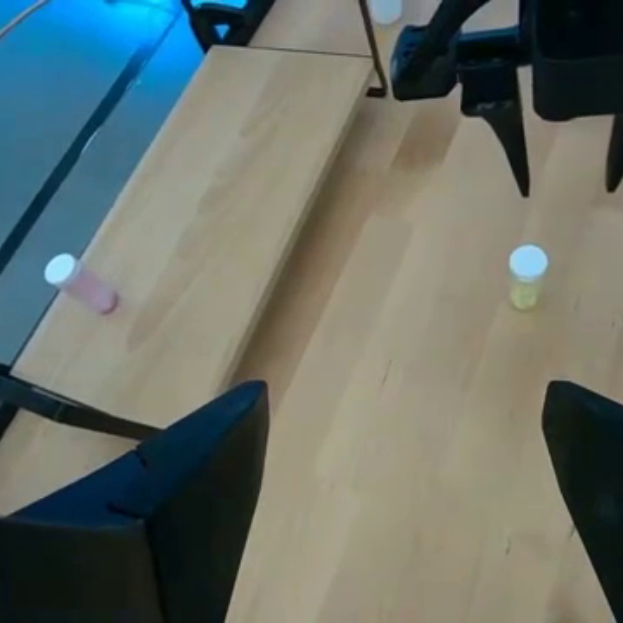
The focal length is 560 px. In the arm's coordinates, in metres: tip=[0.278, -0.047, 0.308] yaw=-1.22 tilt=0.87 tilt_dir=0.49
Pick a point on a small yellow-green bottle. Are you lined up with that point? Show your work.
Small yellow-green bottle: pixel (526, 258)
Where the gripper would land if lowered vertically: (444, 570)
Offset right in the image: about 0.078 m
Offset up in the image: about 0.201 m
Image right, in the arm's axes = (cos(yaw), sin(yaw)) = (cos(-1.22), sin(-1.22)) = (0.344, -0.939)
Image up, in the arm's axes = (-sin(yaw), cos(yaw)) = (0.939, 0.344)
Move = offset right * image right + offset up * image up = 0.078 * (0.344, -0.939) + 0.201 * (0.939, 0.344) = (0.216, -0.004) m
New position = tip + move = (0.278, -0.047) + (0.216, -0.004) = (0.494, -0.051) m
Distance to move = sqrt(0.216^2 + (-0.004)^2) = 0.216 m
Lined up (within 0.02 m)? 0.216 >= 0.02, so no
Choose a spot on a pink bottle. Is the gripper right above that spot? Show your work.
Pink bottle: pixel (68, 276)
Where the gripper would land if lowered vertically: (444, 570)
Offset right in the image: about -0.275 m
Offset up in the image: about 0.208 m
Image right, in the arm's axes = (cos(yaw), sin(yaw)) = (cos(-1.22), sin(-1.22)) = (0.344, -0.939)
Image up, in the arm's axes = (-sin(yaw), cos(yaw)) = (0.939, 0.344)
Move = offset right * image right + offset up * image up = -0.275 * (0.344, -0.939) + 0.208 * (0.939, 0.344) = (0.101, 0.330) m
New position = tip + move = (0.278, -0.047) + (0.101, 0.330) = (0.379, 0.283) m
Distance to move = sqrt(0.101^2 + 0.330^2) = 0.345 m
Lined up (within 0.02 m)? 0.345 >= 0.02, so no
